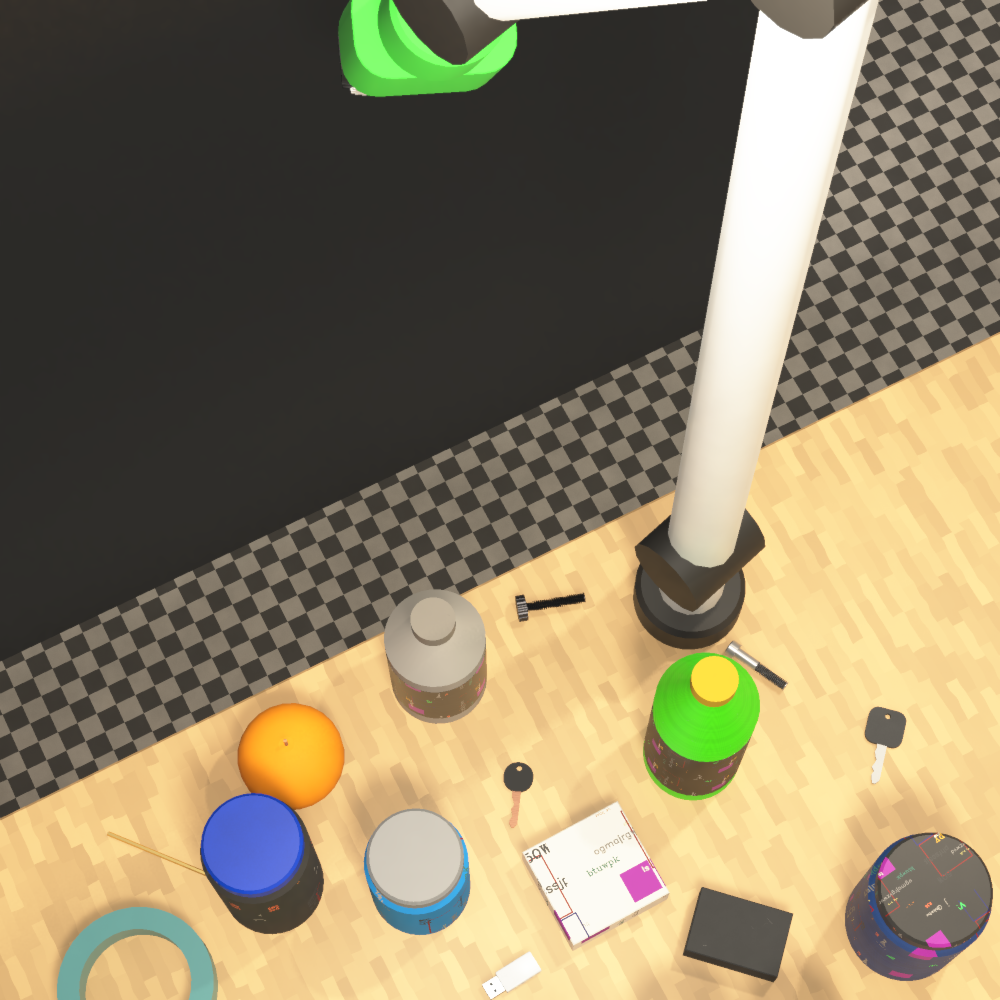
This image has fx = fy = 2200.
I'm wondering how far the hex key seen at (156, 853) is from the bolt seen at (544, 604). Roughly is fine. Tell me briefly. Just about 1 foot.
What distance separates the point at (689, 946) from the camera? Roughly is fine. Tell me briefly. 5 feet.
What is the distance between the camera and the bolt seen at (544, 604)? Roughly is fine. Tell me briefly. It's roughly 5 feet from the lens.
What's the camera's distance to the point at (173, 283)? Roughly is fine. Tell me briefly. About 6 feet.
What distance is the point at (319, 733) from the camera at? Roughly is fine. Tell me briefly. The camera is 5 feet from the point at (319, 733).
